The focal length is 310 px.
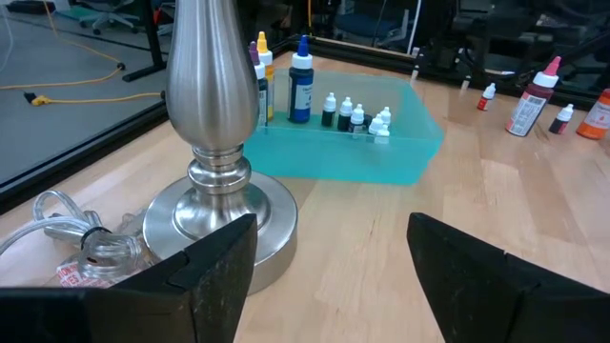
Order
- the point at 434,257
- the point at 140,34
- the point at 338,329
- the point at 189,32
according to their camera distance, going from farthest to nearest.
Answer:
the point at 140,34
the point at 338,329
the point at 189,32
the point at 434,257

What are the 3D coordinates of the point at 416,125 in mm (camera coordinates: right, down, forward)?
(138, -63, 393)

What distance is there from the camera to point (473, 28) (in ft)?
1.727

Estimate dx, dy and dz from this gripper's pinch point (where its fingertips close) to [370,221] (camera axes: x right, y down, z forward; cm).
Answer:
(5.4, 2.9, 20.5)

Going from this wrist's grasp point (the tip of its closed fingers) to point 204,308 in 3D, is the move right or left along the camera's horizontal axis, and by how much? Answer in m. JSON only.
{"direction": "left", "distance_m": 0.031}

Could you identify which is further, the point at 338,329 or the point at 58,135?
the point at 58,135

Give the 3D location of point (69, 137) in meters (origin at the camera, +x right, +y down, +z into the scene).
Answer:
(-1.439, -0.224, 1.842)

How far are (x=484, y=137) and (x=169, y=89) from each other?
18.58 inches

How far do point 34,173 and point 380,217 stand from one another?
355 mm

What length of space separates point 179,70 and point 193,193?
106mm

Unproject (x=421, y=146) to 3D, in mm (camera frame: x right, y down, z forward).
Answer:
(117, -30, 318)

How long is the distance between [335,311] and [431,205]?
0.174 meters

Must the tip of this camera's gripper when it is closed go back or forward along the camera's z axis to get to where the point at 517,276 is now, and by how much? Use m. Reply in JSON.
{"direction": "back", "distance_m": 0.044}

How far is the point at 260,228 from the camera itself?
244 millimetres

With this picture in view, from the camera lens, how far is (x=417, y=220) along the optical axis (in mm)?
106

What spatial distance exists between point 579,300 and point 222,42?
17.9cm

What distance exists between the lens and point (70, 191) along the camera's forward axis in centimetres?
31.2

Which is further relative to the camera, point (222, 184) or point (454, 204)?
point (454, 204)

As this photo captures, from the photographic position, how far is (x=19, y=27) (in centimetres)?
343.2

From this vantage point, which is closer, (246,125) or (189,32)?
(189,32)

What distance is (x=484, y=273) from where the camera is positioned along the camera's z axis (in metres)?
0.072

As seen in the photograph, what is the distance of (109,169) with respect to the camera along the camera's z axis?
13.58 inches

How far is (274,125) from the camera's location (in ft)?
1.478

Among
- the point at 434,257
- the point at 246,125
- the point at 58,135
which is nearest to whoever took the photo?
the point at 434,257

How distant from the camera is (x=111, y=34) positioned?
3.482 meters

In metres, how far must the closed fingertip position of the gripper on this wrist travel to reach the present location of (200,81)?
0.119

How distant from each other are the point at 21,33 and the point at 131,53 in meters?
1.309
